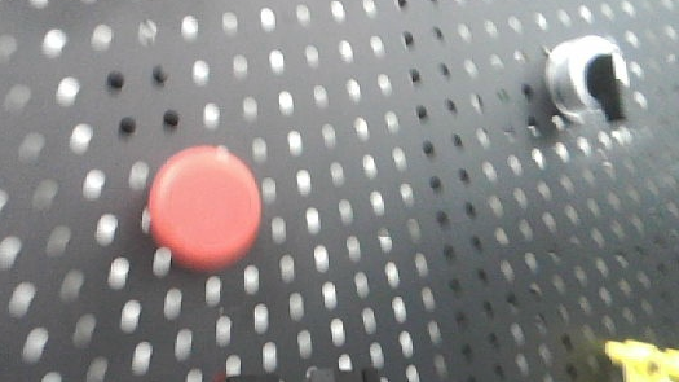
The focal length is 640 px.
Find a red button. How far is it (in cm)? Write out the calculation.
Location: (204, 209)
Endpoints: (204, 145), (204, 271)
Apparent size = 271 - 145 = 126 px
Physical size ≈ 4.4 cm
Depth = focal length × physical size / apparent size = 640 × 4.4 / 126 = 22.3 cm
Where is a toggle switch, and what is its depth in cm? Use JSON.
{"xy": [587, 82], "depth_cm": 30.9}
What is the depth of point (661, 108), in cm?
36.8
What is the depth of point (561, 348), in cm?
33.6
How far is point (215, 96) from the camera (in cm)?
24.3
